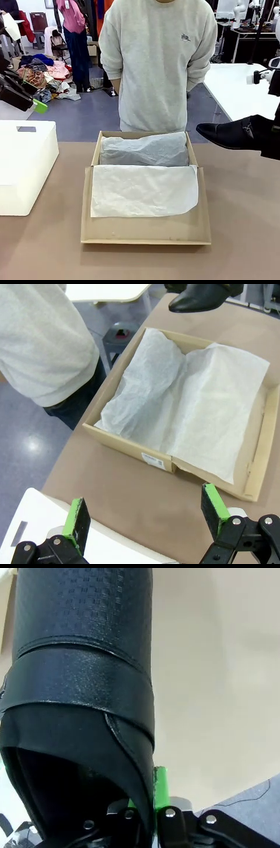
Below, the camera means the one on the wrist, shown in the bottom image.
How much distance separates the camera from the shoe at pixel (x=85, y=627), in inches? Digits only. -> 3.9
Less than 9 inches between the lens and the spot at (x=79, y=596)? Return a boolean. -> true
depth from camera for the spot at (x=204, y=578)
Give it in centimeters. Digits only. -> 29.1
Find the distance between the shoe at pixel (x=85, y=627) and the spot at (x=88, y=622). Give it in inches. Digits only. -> 0.1
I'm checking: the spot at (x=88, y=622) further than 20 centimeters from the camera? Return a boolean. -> false
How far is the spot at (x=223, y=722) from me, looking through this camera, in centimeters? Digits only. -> 35.4
